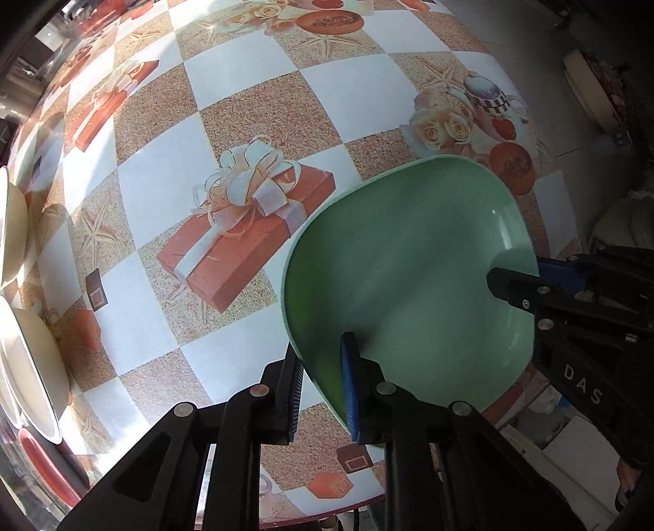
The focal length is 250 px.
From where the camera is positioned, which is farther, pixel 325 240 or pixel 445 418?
pixel 325 240

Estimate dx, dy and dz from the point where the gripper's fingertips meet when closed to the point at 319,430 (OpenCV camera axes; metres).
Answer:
(-0.001, 0.058, 0.003)

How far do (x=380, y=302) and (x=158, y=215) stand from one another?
0.429ft

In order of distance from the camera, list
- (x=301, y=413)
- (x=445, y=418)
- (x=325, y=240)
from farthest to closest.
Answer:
(x=301, y=413) → (x=325, y=240) → (x=445, y=418)

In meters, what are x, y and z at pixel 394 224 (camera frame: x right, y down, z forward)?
(0.035, -0.026, 0.116)

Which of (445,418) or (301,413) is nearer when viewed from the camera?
(445,418)

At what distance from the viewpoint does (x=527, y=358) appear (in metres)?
0.113

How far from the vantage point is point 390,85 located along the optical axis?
0.121 metres

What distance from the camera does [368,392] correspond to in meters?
0.075

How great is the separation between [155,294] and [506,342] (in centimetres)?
21.5

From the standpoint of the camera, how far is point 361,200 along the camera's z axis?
11.2 cm

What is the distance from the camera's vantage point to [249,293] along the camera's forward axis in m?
0.126

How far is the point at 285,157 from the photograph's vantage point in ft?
0.398

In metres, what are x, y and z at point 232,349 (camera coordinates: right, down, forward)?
(-0.048, 0.038, 0.127)

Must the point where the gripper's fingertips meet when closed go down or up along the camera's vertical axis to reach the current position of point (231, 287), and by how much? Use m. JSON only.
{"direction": "up", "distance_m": 0.030}

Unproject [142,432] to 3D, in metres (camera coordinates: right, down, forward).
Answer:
(-0.135, 0.117, 0.127)

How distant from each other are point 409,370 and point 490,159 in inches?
5.78

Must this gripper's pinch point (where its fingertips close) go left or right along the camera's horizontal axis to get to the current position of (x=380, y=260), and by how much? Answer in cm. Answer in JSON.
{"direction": "right", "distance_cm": 2.9}

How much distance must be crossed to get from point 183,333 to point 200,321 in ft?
0.047

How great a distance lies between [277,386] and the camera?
3.17 inches

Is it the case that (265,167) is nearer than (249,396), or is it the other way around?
(249,396)

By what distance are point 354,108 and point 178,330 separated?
0.162 meters

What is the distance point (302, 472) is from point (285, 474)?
1.2 cm

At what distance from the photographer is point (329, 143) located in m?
0.122

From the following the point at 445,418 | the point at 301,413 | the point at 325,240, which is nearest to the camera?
the point at 445,418

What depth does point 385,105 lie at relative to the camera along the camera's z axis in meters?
0.122

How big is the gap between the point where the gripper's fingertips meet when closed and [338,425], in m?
0.055
